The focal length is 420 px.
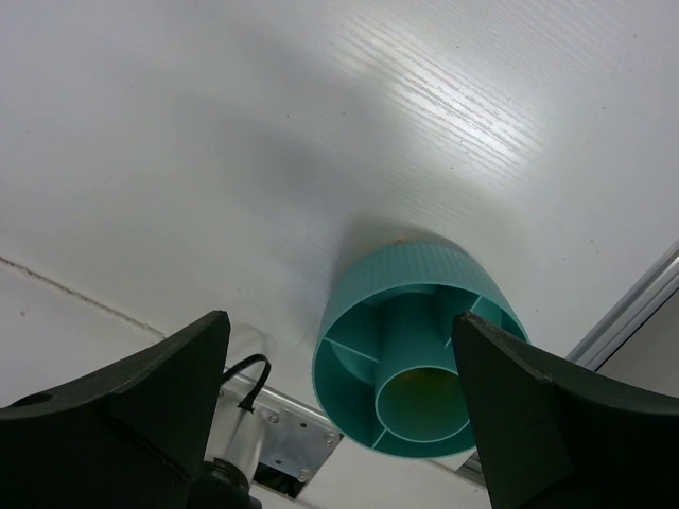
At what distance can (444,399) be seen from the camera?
289 mm

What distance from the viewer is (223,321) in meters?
0.14

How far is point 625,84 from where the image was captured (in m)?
0.29

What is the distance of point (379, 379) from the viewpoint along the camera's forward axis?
26.4cm

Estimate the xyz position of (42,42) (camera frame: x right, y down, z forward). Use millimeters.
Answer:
(-220, -157, 299)

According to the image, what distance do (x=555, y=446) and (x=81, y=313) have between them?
41.9 cm

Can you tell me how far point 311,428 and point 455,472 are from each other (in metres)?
0.16

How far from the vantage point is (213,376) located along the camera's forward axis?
13.2 cm

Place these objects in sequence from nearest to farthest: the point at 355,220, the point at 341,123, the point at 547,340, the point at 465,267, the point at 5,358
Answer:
the point at 465,267 < the point at 341,123 < the point at 355,220 < the point at 547,340 < the point at 5,358

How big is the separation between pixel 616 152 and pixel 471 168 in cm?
10.6

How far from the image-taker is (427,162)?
1.037 ft

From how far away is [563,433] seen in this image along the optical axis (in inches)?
2.93

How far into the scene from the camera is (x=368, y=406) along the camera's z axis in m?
0.34

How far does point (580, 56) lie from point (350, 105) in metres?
0.16

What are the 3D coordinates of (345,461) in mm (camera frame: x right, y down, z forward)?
(-2, 213, 437)

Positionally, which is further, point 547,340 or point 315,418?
point 315,418

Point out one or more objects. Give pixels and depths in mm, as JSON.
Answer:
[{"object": "teal dish", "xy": [414, 278], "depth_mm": 256}]

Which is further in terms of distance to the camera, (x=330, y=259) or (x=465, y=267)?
(x=330, y=259)
